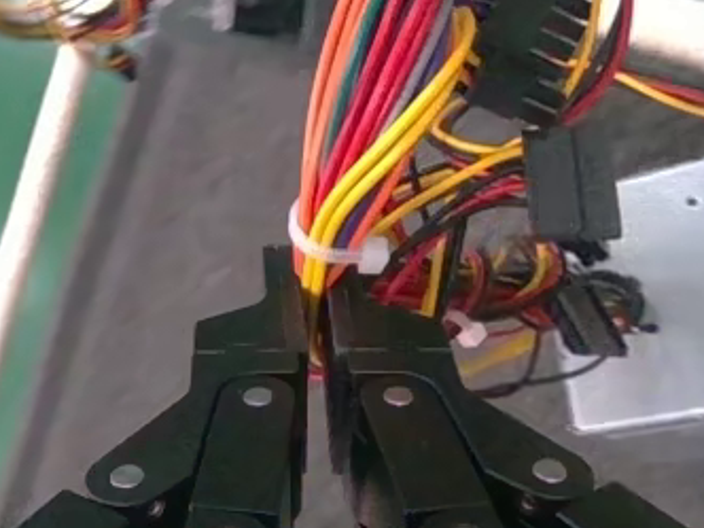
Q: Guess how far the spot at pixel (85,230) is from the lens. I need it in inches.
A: 32.5 in
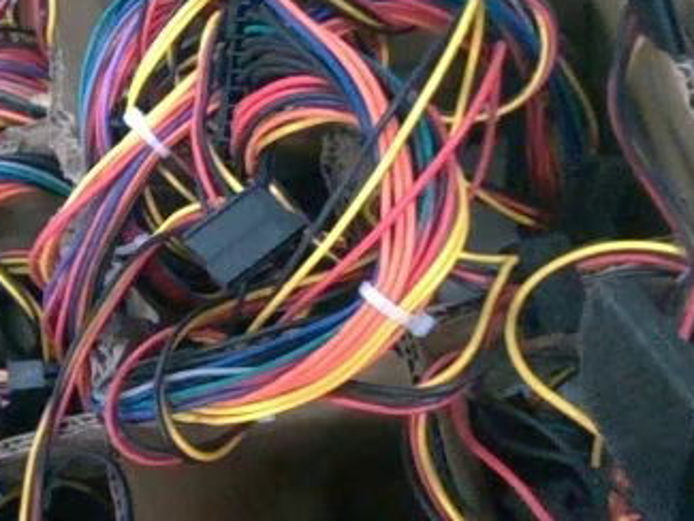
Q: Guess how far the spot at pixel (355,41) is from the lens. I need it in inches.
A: 9.9 in
